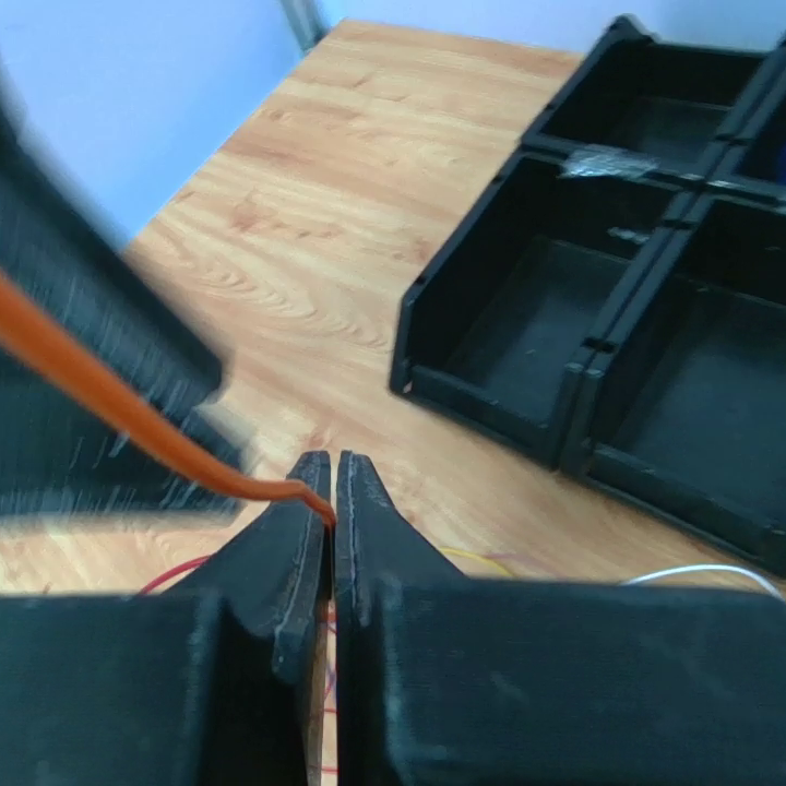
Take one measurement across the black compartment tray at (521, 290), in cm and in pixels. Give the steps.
Real span ≈ 17.5 cm
Opposite edges: (458, 419), (584, 178)
Span in pixels = √((584 - 458)² + (419 - 178)²) = 272 px
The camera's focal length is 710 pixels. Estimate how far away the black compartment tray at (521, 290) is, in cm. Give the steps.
Depth = focal length · real span / span in pixels = 710 · 17.5 / 272 = 45.7 cm
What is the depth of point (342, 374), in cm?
52.0
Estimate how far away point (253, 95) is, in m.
0.78
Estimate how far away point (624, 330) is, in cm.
36.7
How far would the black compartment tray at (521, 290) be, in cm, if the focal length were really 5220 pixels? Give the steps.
Depth = focal length · real span / span in pixels = 5220 · 17.5 / 272 = 335.8 cm
